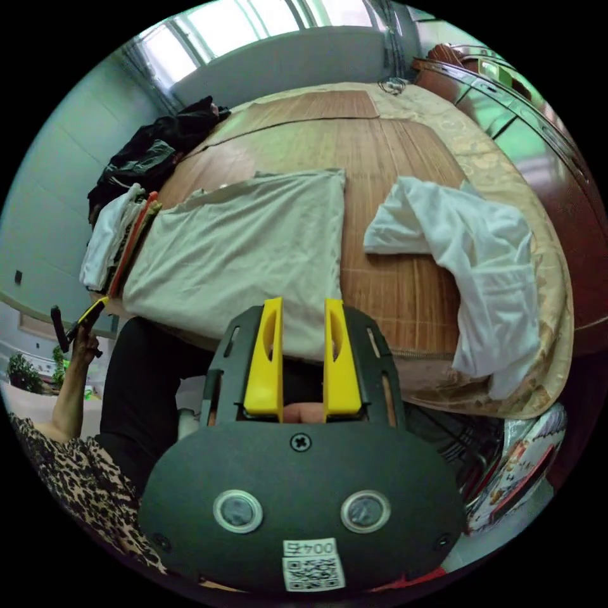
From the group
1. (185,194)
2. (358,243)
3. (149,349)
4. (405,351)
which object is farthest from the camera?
(185,194)

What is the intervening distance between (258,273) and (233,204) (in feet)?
0.751

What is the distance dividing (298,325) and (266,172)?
40.3 centimetres

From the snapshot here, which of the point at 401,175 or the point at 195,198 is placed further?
the point at 195,198

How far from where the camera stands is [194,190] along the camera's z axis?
1.530 ft

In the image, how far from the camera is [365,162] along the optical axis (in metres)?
0.328

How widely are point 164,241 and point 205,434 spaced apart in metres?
0.578

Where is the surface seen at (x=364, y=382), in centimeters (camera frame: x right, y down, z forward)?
(2.5, 3.1, 6.8)

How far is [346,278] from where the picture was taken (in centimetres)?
26.5

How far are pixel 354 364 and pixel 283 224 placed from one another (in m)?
0.311

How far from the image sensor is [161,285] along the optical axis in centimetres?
35.1

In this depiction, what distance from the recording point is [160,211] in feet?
1.508

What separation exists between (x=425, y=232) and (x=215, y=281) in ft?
1.189

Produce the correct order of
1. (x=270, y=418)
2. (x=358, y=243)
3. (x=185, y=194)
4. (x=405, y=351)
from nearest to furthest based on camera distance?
(x=270, y=418) < (x=405, y=351) < (x=358, y=243) < (x=185, y=194)

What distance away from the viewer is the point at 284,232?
1.013 ft

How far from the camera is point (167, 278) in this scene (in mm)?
352

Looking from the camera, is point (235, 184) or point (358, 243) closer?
point (358, 243)

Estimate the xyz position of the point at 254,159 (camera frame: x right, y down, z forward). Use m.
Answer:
(-0.163, -0.472, 0.426)

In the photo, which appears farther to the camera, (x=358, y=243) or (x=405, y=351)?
(x=358, y=243)

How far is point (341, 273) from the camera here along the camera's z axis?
26.9 cm

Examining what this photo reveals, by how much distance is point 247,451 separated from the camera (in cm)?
4.2

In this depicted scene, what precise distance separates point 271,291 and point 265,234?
0.126 meters

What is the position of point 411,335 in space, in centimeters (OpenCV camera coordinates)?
(14.7, 3.8, 21.8)
